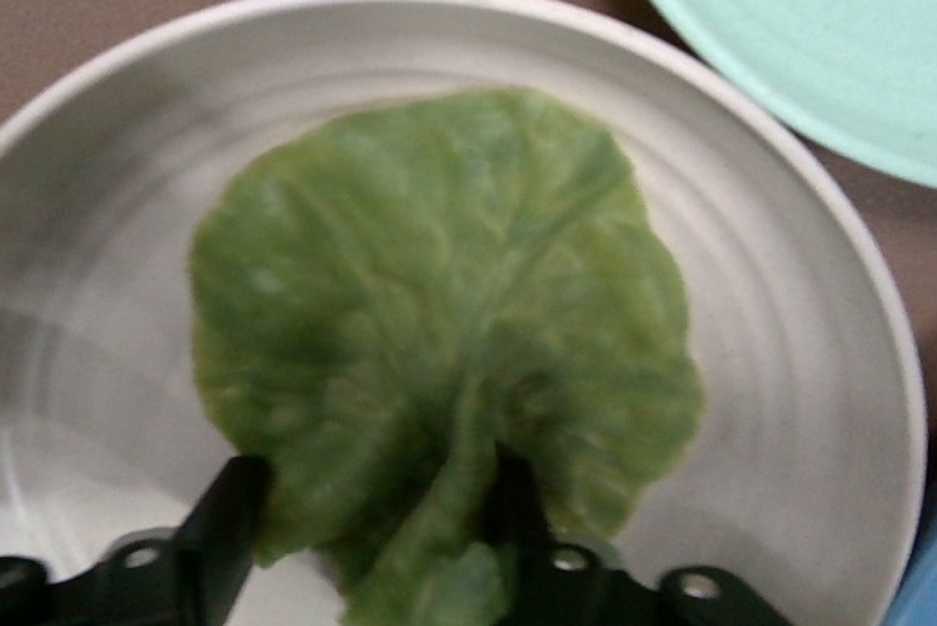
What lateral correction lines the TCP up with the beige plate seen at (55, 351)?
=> left by 6.5 centimeters
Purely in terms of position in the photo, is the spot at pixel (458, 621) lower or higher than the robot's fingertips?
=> lower
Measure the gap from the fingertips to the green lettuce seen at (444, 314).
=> 6.0 centimeters
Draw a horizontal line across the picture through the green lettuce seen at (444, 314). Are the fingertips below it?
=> yes
